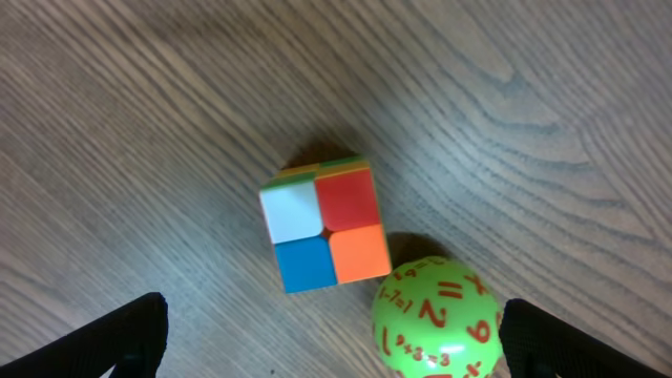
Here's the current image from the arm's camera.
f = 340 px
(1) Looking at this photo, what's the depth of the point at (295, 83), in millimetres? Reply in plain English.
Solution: The z-distance from the camera to the point at (295, 83) is 184 mm.
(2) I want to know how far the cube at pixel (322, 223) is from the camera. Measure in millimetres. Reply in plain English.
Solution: Looking through the camera, the cube at pixel (322, 223) is about 148 mm away.
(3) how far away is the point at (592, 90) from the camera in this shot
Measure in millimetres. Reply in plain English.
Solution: The image puts the point at (592, 90) at a depth of 184 mm.
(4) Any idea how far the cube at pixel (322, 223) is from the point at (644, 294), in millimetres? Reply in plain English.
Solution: The segment joining the cube at pixel (322, 223) and the point at (644, 294) has a length of 211 mm.
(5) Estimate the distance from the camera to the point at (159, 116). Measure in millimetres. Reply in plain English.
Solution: The point at (159, 116) has a depth from the camera of 189 mm.
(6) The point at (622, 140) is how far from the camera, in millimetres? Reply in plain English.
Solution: The depth of the point at (622, 140) is 189 mm.
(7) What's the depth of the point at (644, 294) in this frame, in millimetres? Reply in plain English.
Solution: Along the camera's viewing axis, the point at (644, 294) is 208 mm out.
